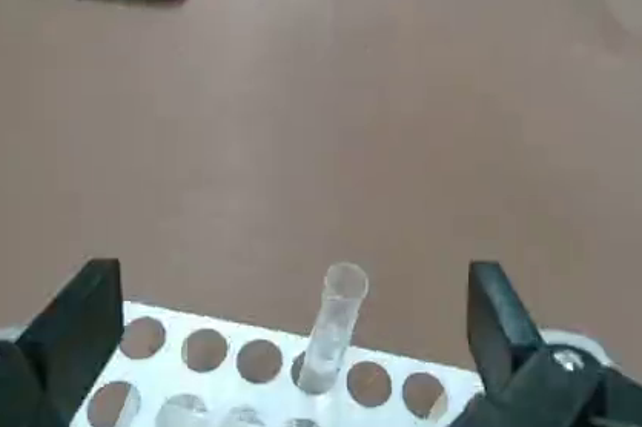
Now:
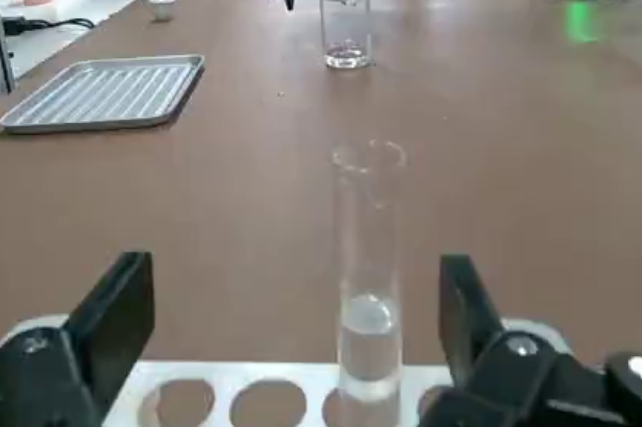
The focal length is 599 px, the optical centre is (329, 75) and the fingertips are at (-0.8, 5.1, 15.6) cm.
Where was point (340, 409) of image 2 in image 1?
[302, 369]
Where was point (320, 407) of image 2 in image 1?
[290, 367]
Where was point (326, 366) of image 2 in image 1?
[299, 336]
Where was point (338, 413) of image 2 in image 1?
[300, 371]
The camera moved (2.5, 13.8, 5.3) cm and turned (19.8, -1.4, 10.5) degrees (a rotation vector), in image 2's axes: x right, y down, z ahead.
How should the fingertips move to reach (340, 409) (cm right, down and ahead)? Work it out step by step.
In image 1: (302, 369)
Lens distortion: small
Corrected for the turn = (302, 369) rotated by (-19.8, 1.4, -10.5) degrees = (404, 691)
Shift in y = 691 - 409 = 282 px
Pixels from centre = 691 - 75 = 616 px
Depth = (focal length * move down - pixels from centre * move ahead) / shift = (599 * 13.8 - 616 * 5.3) / 282 = (8266.2 - 3264.8) / 282 = 5001.4 / 282 = 17.7 cm
Right of the camera = (x - centre x) * depth / focal length = (340 - 329) * 17.7 / 599 = 0.3 cm
Down from the camera = (y - centre y) * depth / focal length = (409 - 75) * 17.7 / 599 = 9.9 cm
From the fingertips = (right, down, depth) - fingertips = (0.3, 9.9, 17.7) - (-0.8, 5.1, 15.6) = (1.1, 4.8, 2.1) cm
Between the fingers? no
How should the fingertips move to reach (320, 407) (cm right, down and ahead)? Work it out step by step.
In image 1: (290, 367)
Lens distortion: small
Corrected for the turn = (290, 367) rotated by (-19.8, 1.4, -10.5) degrees = (388, 691)
Shift in y = 691 - 407 = 284 px
Pixels from centre = 691 - 75 = 616 px
Depth = (focal length * move down - pixels from centre * move ahead) / shift = (599 * 13.8 - 616 * 5.3) / 284 = (8266.2 - 3264.8) / 284 = 5001.4 / 284 = 17.6 cm
Right of the camera = (x - centre x) * depth / focal length = (320 - 329) * 17.6 / 599 = -0.3 cm
Down from the camera = (y - centre y) * depth / focal length = (407 - 75) * 17.6 / 599 = 9.8 cm
From the fingertips = (right, down, depth) - fingertips = (-0.3, 9.8, 17.6) - (-0.8, 5.1, 15.6) = (0.5, 4.7, 2.0) cm
Between the fingers? no
